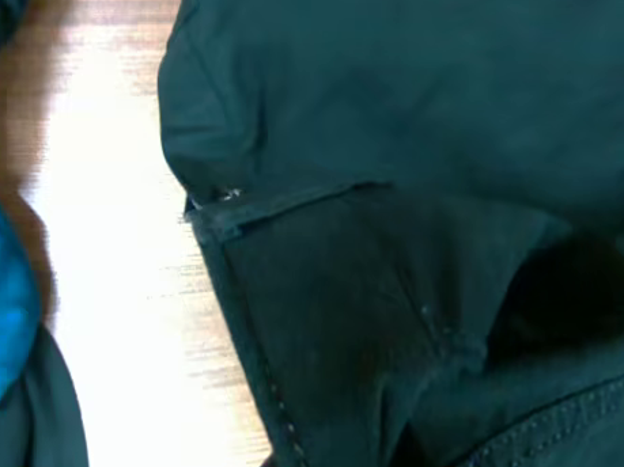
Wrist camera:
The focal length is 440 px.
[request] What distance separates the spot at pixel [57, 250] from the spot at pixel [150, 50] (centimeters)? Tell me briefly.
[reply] Roughly 12.8 centimetres.
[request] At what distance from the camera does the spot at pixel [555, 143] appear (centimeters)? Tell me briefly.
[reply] 28.7 centimetres, roughly.
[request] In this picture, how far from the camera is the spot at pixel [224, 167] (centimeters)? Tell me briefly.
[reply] 25.2 centimetres.
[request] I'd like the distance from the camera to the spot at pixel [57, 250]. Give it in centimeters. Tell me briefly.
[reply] Maybe 27.0 centimetres.
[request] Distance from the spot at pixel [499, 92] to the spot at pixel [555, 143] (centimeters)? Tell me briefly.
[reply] It's about 5.5 centimetres.
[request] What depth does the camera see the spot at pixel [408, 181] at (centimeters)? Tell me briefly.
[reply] 26.6 centimetres.
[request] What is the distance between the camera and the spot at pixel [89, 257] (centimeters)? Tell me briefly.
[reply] About 27.3 centimetres.
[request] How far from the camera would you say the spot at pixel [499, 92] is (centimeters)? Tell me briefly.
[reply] Roughly 27.6 centimetres.
